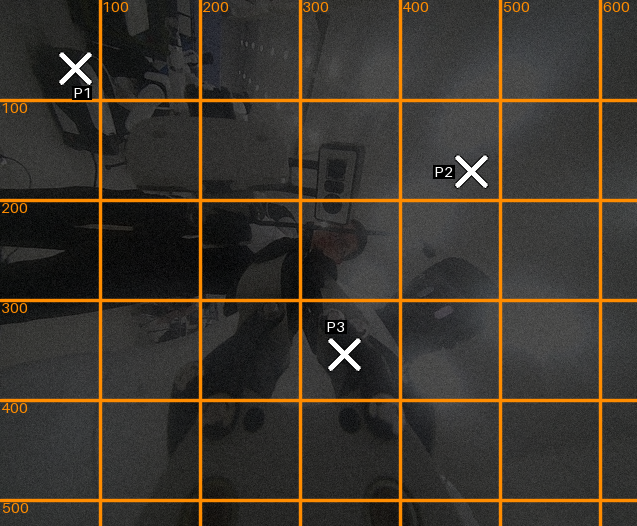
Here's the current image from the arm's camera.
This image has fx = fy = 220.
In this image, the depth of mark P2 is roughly 3.6 meters.
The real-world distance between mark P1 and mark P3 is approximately 2.6 meters.
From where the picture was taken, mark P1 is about 1.5 meters away.
